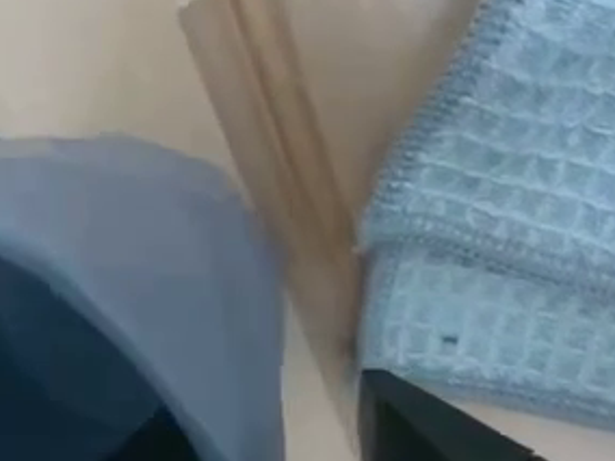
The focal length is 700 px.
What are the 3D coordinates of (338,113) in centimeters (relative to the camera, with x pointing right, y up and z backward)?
(0.6, 2.4, -15.1)

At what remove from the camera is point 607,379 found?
149 millimetres

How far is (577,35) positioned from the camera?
0.129 metres

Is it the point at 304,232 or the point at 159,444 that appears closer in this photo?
the point at 159,444

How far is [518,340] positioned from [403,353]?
0.078 feet

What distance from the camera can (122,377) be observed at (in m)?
0.142

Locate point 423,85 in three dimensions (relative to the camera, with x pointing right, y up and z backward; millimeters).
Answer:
(23, 29, -148)

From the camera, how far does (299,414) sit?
0.550 feet

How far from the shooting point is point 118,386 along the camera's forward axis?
5.61 inches

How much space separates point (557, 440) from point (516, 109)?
0.076 m

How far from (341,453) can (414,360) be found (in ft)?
0.107

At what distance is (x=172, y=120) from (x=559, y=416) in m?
0.106

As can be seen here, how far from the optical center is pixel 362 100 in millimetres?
150

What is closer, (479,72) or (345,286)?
(479,72)

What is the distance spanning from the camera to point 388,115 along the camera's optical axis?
150 millimetres

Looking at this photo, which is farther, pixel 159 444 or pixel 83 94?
pixel 83 94

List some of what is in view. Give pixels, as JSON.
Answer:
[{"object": "grey-blue mug", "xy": [219, 347]}]

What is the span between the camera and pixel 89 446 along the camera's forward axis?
5.44 inches
